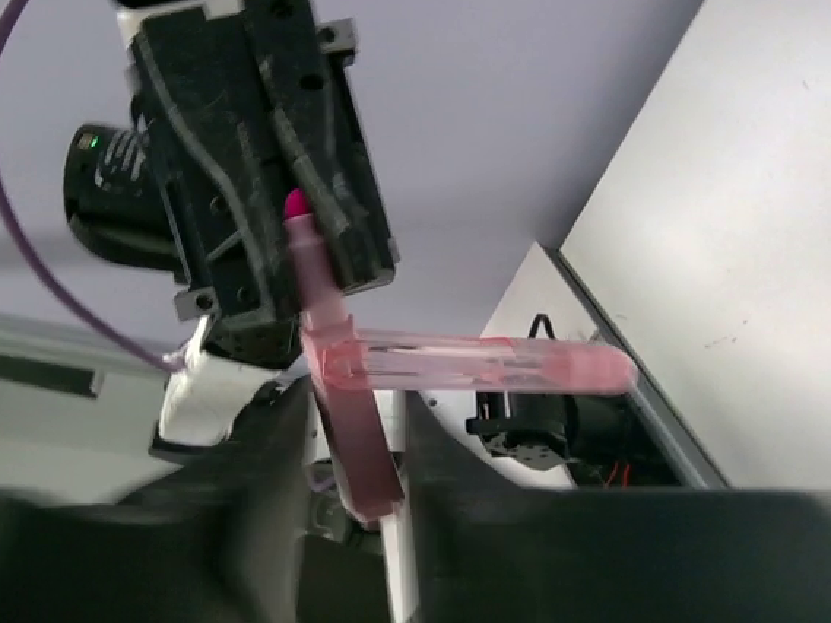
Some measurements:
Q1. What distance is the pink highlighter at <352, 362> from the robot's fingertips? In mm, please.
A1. approx. 25 mm

